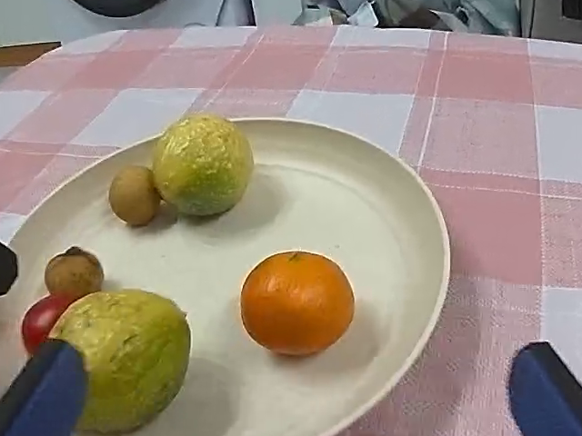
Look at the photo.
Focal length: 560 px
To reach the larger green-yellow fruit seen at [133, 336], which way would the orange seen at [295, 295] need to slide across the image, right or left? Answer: left
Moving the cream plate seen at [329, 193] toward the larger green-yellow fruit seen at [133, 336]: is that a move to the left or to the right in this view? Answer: left
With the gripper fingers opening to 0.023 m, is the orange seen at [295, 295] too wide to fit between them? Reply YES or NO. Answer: YES
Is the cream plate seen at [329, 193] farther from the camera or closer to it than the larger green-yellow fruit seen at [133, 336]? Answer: farther
